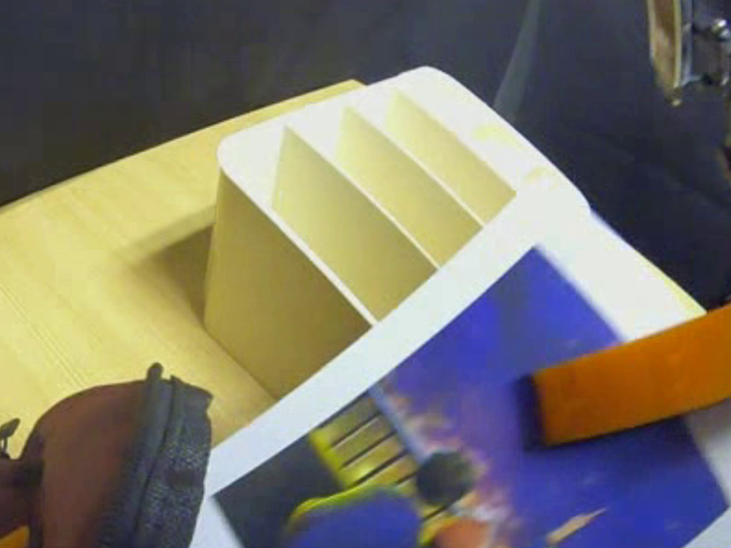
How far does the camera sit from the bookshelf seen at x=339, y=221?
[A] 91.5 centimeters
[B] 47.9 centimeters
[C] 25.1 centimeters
[B] 47.9 centimeters
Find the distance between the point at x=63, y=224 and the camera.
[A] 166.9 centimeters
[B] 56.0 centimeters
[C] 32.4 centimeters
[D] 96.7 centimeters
[B] 56.0 centimeters
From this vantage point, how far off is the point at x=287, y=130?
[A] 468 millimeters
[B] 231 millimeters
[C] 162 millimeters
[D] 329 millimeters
[A] 468 millimeters
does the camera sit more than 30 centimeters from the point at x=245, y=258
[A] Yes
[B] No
[A] Yes
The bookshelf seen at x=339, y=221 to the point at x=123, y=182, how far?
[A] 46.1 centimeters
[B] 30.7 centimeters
[B] 30.7 centimeters
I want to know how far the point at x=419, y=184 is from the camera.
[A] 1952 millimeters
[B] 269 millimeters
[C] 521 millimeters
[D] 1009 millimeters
[C] 521 millimeters
